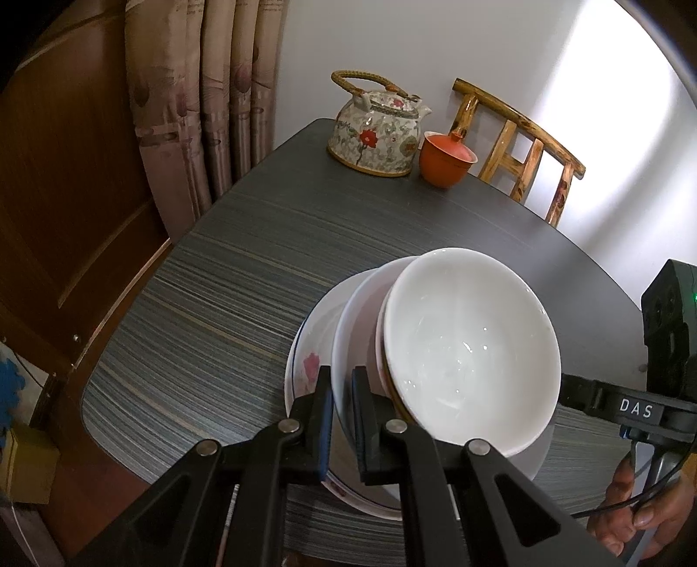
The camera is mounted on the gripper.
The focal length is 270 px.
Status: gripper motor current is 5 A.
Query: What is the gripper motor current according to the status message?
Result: The gripper motor current is 5 A.
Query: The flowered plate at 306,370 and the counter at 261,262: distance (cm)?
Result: 11.8 centimeters.
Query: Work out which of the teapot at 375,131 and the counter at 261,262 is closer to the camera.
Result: The counter.
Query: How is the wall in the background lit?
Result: The wall is unevenly lit, with a bright patch of light toward the upper right.
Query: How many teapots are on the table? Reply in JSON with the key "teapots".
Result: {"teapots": 1}
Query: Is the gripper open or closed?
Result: The gripper looks at least partly open, with a gap between its two dark fingers.
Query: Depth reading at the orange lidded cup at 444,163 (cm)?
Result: 32.2 centimeters.
